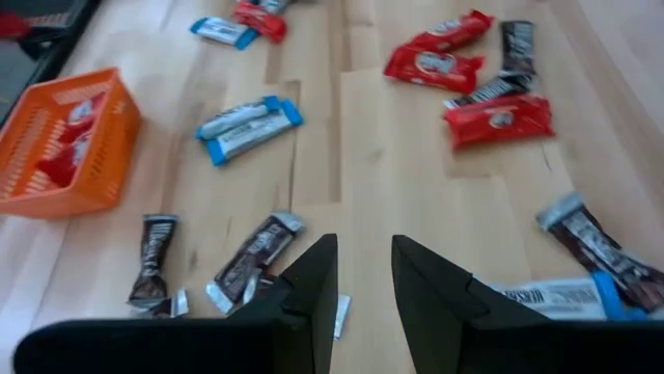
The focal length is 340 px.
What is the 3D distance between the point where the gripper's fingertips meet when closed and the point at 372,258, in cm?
15.0

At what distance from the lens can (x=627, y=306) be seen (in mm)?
203

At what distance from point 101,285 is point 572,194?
0.38 metres

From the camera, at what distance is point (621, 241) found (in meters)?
0.23

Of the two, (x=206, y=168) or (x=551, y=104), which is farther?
(x=206, y=168)

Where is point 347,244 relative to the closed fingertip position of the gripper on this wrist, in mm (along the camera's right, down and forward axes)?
(-1, 24, 155)

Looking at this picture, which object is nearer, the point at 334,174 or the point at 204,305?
the point at 204,305

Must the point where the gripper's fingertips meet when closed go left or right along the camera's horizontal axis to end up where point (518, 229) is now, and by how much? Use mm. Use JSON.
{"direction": "right", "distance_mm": 124}

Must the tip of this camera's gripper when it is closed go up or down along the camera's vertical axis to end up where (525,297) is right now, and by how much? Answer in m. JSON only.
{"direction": "down", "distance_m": 0.047}

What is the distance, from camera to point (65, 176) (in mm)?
338

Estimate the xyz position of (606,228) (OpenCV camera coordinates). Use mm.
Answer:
(190, 26, 232)

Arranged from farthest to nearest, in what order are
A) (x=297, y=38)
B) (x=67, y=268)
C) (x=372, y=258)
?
(x=297, y=38), (x=67, y=268), (x=372, y=258)

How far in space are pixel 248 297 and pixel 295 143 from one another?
0.15 m

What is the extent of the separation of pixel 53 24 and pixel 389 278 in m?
0.60

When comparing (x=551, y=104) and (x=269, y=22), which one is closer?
(x=551, y=104)

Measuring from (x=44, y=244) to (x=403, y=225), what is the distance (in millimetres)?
345

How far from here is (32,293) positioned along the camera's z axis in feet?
0.99

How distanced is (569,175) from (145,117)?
428 millimetres

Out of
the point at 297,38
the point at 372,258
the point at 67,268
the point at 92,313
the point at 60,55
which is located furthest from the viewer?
the point at 60,55

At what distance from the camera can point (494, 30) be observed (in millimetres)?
346

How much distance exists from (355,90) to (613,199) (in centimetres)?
23.5

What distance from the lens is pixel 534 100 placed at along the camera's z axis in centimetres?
27.7

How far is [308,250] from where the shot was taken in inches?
3.59

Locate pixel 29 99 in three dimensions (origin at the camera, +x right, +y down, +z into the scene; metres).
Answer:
(-0.330, -0.098, 0.360)

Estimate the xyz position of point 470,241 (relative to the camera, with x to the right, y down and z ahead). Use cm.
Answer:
(10.0, 3.8, 24.7)

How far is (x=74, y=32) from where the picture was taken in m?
0.50

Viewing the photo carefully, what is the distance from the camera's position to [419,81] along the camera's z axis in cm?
32.6
